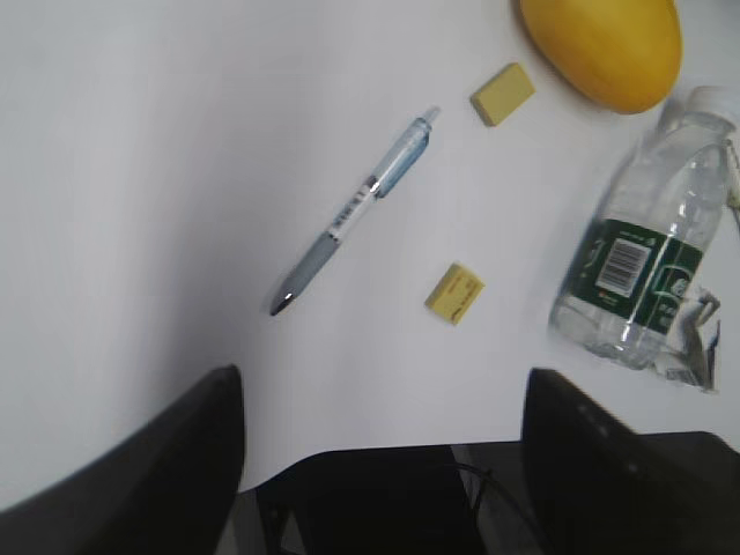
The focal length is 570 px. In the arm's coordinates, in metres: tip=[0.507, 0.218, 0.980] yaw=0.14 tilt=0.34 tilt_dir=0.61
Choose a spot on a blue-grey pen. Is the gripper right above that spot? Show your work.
Blue-grey pen: at (405, 153)
Where the gripper would land: (262, 238)
Gap right in the image ≈ 0.079 m
Gap up in the image ≈ 0.046 m
Image right, in the arm's axes = (cos(yaw), sin(yaw)) = (cos(0.14), sin(0.14)) = (0.990, 0.140)
Image up, in the arm's axes = (-sin(yaw), cos(yaw)) = (-0.140, 0.990)
Move = gap right × image right + gap up × image up = 0.079 × (0.990, 0.140) + 0.046 × (-0.140, 0.990) = (0.072, 0.057) m
Target = tip + move = (0.507, 0.218) + (0.072, 0.057) = (0.579, 0.275) m
Length of the move = √(0.072² + 0.057²) = 0.092 m
Lined up (within 0.02 m)? 0.092 ≥ 0.02, so no
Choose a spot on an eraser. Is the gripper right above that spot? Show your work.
Eraser: at (502, 95)
Where the gripper would land: (262, 238)
Gap right in the image ≈ 0.136 m
Gap up in the image ≈ 0.078 m
Image right, in the arm's axes = (cos(yaw), sin(yaw)) = (cos(0.14), sin(0.14)) = (0.990, 0.140)
Image up, in the arm's axes = (-sin(yaw), cos(yaw)) = (-0.140, 0.990)
Move = gap right × image right + gap up × image up = 0.136 × (0.990, 0.140) + 0.078 × (-0.140, 0.990) = (0.124, 0.096) m
Target = tip + move = (0.507, 0.218) + (0.124, 0.096) = (0.631, 0.314) m
Length of the move = √(0.124² + 0.096²) = 0.157 m
Lined up (within 0.02 m)? 0.157 ≥ 0.02, so no
